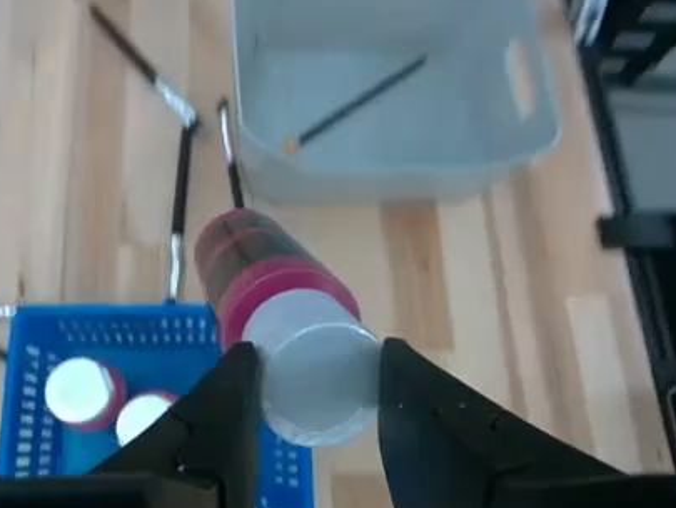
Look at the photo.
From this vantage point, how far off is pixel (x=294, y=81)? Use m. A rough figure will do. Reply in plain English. Estimated at 0.41 m.
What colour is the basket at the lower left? Blue
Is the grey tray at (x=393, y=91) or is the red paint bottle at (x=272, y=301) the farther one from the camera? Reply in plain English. The farther one is the grey tray.
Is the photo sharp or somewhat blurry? The photo is somewhat blurry.
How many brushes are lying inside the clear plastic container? There is one brush inside the clear container.
